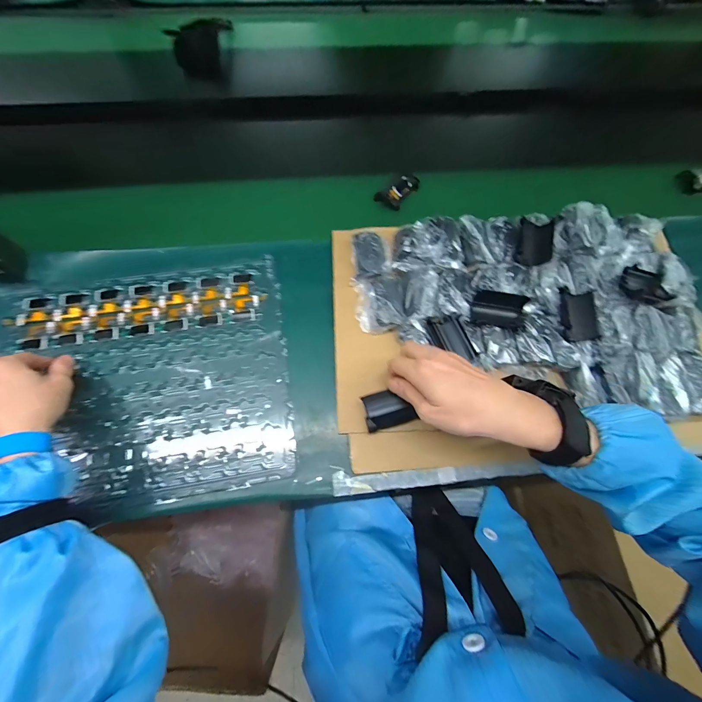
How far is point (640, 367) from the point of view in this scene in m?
0.390

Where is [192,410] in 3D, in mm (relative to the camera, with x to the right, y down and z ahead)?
(-196, 74, 395)

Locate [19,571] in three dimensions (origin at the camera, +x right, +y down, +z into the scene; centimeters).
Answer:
(-25.4, 16.9, 24.5)

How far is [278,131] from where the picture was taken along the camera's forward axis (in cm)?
91.5

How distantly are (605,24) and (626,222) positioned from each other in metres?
0.759

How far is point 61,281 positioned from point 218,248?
21.7cm

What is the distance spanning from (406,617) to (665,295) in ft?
1.788

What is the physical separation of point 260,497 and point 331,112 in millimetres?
1005

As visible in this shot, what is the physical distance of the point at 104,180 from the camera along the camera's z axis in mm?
743

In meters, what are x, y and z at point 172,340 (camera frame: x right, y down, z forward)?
(-0.236, -0.014, 0.423)

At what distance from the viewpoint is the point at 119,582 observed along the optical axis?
0.288 metres

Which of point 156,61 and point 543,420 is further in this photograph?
point 156,61

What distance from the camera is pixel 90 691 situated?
24.0 centimetres

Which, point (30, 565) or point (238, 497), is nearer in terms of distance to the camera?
point (30, 565)

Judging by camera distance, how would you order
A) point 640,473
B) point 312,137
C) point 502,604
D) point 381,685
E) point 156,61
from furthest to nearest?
1. point 312,137
2. point 156,61
3. point 502,604
4. point 381,685
5. point 640,473

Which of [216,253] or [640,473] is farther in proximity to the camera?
[216,253]

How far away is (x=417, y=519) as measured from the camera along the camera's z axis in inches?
19.22

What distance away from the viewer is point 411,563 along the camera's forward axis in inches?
16.74

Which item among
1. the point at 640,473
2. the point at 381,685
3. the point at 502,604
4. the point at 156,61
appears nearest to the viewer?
the point at 640,473

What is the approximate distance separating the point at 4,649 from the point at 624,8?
1.482 m

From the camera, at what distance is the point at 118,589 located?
28.6 centimetres

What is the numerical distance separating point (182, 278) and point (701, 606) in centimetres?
63.6

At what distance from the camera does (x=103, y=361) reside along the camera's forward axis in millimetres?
410
